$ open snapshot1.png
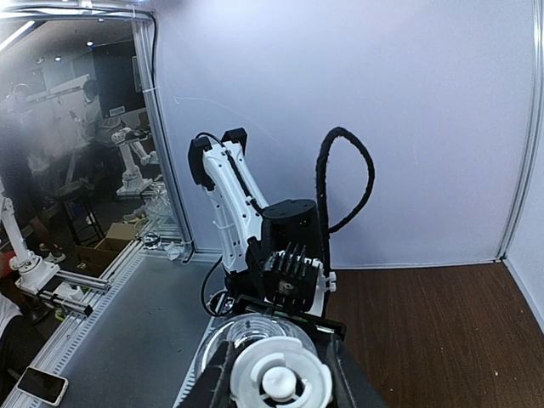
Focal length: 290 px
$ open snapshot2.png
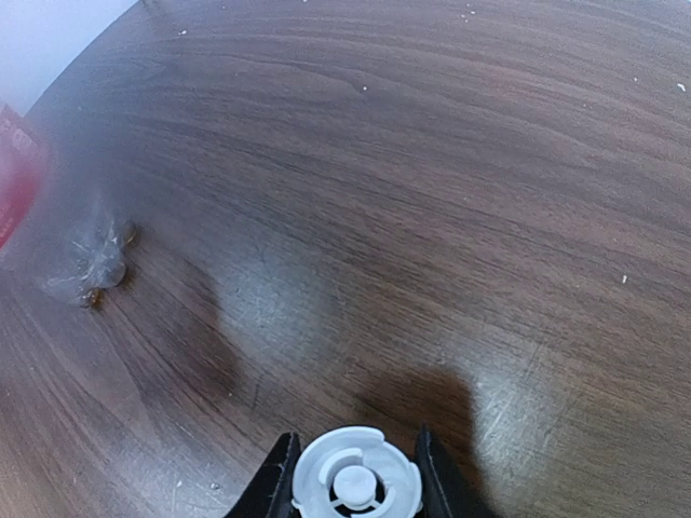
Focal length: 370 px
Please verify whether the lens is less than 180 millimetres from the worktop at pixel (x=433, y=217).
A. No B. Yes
B
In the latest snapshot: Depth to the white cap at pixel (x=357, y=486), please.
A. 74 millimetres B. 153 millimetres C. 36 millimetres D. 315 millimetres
A
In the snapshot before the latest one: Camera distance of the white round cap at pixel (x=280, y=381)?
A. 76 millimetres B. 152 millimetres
A
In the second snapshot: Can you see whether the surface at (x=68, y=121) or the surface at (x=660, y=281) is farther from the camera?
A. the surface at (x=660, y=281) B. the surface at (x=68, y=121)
B
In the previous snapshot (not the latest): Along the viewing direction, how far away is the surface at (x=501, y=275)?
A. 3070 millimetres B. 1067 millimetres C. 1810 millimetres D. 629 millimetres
D
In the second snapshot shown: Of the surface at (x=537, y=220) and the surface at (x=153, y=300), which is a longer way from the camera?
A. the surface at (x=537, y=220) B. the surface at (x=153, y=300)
B
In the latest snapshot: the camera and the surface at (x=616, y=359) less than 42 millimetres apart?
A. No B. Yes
A
